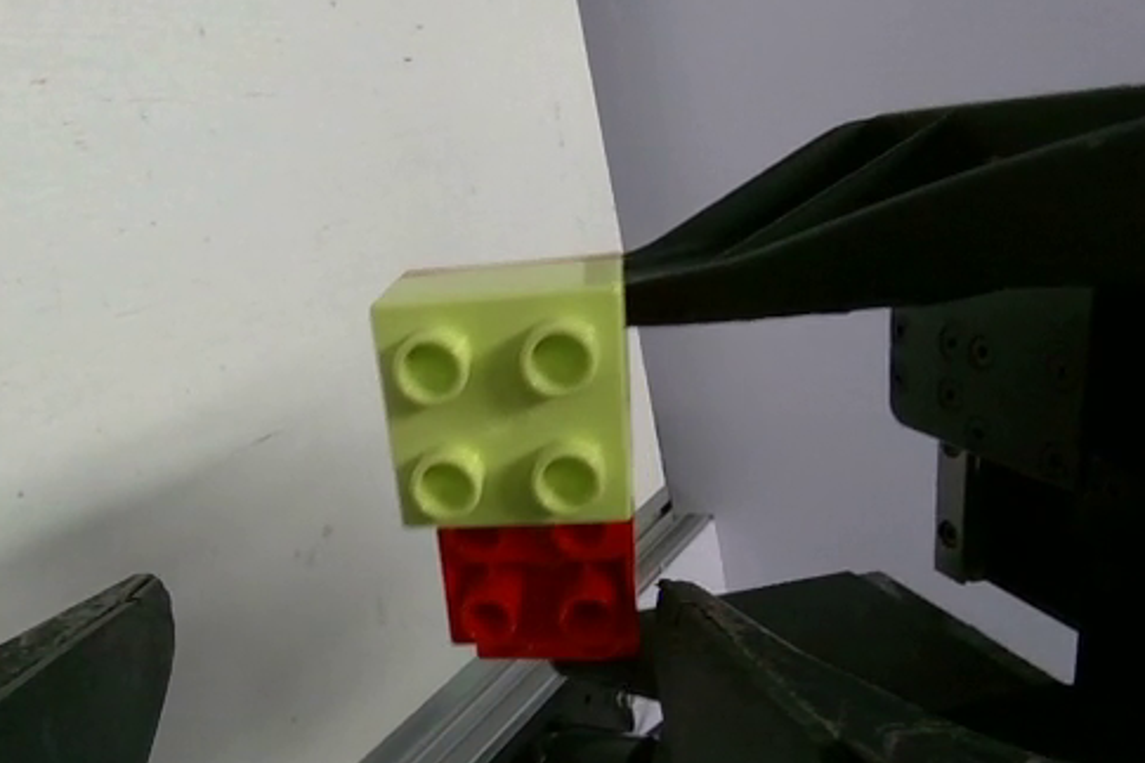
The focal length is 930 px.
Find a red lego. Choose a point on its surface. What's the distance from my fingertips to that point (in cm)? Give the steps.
Where the fingertips would meet: pixel (409, 600), depth ≈ 14.9 cm
Red lego: pixel (532, 591), depth ≈ 15.4 cm
Forward = object depth - fingertip depth = 15.4 - 14.9 = 0.5 cm
Right of the fingertips ≈ 2.0 cm
Down from the fingertips ≈ -0.1 cm
Total distance = √(forward² + right² + down²) = √(0.5² + 2.0² + (-0.1)²) = 2.1 cm
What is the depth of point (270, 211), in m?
0.38
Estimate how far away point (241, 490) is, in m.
0.37
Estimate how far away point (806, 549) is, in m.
0.71
